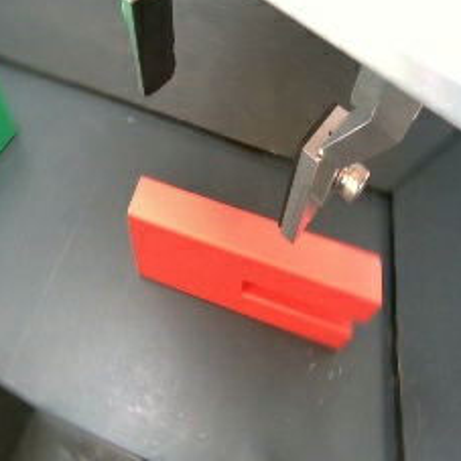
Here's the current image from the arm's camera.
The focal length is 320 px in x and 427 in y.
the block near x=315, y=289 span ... 5.8 inches.
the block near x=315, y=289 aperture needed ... 2.4 inches.
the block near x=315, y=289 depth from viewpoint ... 7.1 inches.
